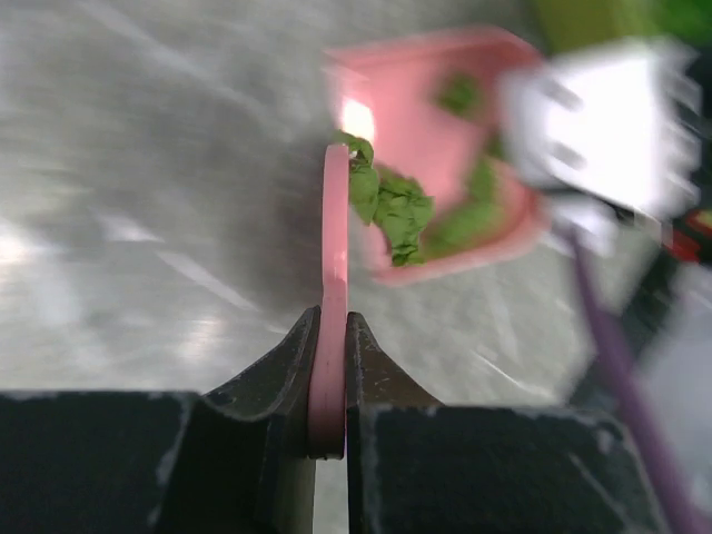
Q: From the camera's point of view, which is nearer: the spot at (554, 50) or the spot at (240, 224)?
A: spot at (240, 224)
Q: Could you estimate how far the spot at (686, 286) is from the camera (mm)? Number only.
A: 513
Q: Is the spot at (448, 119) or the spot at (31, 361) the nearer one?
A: spot at (31, 361)
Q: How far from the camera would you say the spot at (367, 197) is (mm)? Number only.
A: 273
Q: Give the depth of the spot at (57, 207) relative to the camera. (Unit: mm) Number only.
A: 206
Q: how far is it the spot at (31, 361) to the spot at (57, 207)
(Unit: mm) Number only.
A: 77
